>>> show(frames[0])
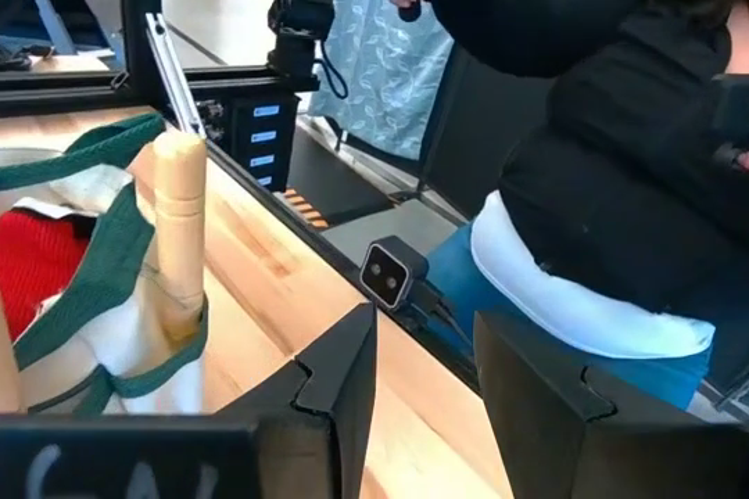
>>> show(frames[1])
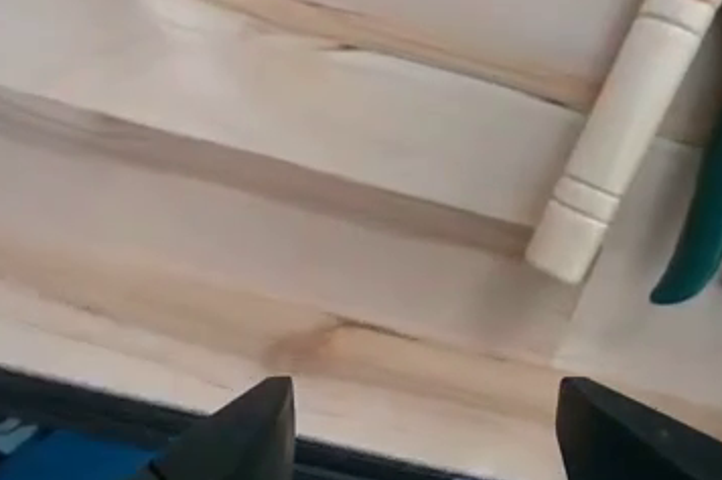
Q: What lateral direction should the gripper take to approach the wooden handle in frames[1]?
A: Right.
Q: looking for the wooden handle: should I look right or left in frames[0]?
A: Left.
